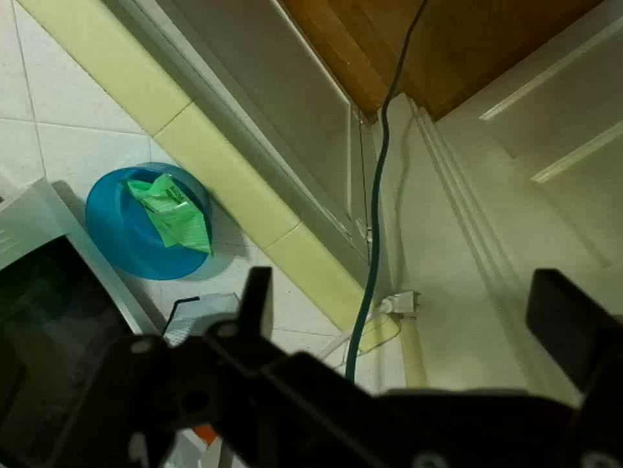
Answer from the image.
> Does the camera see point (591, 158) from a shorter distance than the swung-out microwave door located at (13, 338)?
No.
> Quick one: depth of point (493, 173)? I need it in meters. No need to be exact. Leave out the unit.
0.91
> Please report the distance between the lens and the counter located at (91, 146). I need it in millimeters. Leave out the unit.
458
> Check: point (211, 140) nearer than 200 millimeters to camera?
No.
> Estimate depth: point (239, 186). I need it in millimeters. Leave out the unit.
465
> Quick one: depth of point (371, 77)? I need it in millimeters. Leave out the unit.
1300
